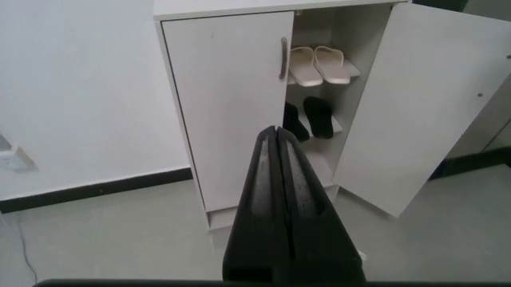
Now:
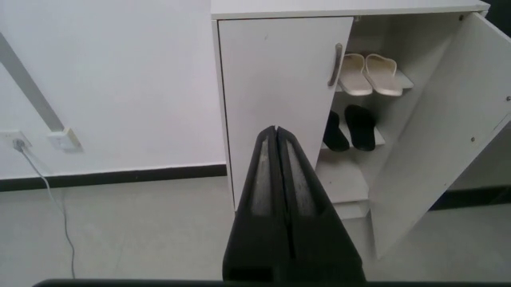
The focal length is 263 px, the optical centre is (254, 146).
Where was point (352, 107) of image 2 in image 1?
[310, 98]
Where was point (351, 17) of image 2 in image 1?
[292, 12]
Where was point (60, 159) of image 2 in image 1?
[11, 181]
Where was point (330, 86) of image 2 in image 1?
[281, 79]
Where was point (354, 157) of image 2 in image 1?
[317, 146]
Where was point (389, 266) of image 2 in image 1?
[358, 246]
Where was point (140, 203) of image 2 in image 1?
[107, 217]
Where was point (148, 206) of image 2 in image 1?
[116, 219]
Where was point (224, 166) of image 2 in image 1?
[189, 169]
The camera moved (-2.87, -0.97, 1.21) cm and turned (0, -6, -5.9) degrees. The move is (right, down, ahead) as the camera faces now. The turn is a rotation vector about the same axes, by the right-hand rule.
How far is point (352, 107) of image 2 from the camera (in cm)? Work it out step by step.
In image 1: (310, 98)
Lens distortion: small
Corrected for the turn = (310, 98) rotated by (0, 6, 5.9) degrees = (344, 104)
Parallax in x = 344 - 352 = -8 px, too small to triangulate
Estimated depth: about 96.3 cm
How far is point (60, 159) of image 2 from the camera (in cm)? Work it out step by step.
In image 1: (11, 181)
Lens distortion: small
Corrected for the turn = (11, 181) rotated by (0, 6, 5.9) degrees = (56, 156)
Parallax in x = 56 - 60 = -4 px, too small to triangulate
Estimated depth: about 104.3 cm
